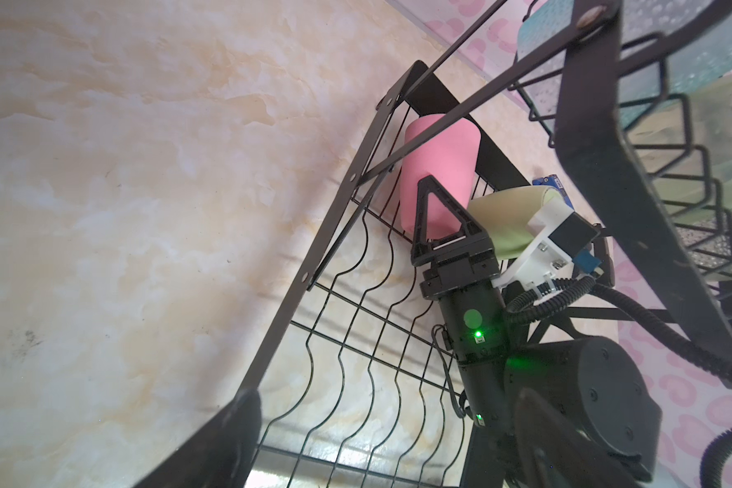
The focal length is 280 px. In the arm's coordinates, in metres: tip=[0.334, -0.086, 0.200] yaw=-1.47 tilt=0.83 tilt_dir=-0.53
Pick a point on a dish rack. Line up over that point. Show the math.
Dish rack: at (364, 430)
Where the gripper would land: (268, 340)
Error right in the picture ≈ 0.098 m
Error up in the picture ≈ -0.090 m
Picture right, in the arm's axes = (cos(yaw), sin(yaw)) = (cos(-1.47), sin(-1.47)) = (0.101, -0.995)
Picture up, in the arm's axes = (-sin(yaw), cos(yaw)) = (0.995, 0.101)
Move = error right * picture right + error up * picture up = 0.098 * (0.101, -0.995) + (-0.090) * (0.995, 0.101) = (-0.080, -0.107) m
Target = tip + move = (0.334, -0.086) + (-0.080, -0.107) = (0.254, -0.193) m
Length of the move = sqrt((-0.080)^2 + (-0.107)^2) = 0.134 m
Lined up already (within 0.02 m)? 0.134 >= 0.02, so no
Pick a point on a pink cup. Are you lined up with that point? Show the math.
Pink cup: at (446, 157)
Where the gripper would land: (268, 340)
Error right in the picture ≈ 0.133 m
Error up in the picture ≈ 0.160 m
Picture right, in the arm's axes = (cos(yaw), sin(yaw)) = (cos(-1.47), sin(-1.47)) = (0.101, -0.995)
Picture up, in the arm's axes = (-sin(yaw), cos(yaw)) = (0.995, 0.101)
Move = error right * picture right + error up * picture up = 0.133 * (0.101, -0.995) + 0.160 * (0.995, 0.101) = (0.173, -0.116) m
Target = tip + move = (0.334, -0.086) + (0.173, -0.116) = (0.507, -0.202) m
Length of the move = sqrt(0.173^2 + (-0.116)^2) = 0.208 m
Lined up (within 0.02 m)? 0.208 >= 0.02, so no
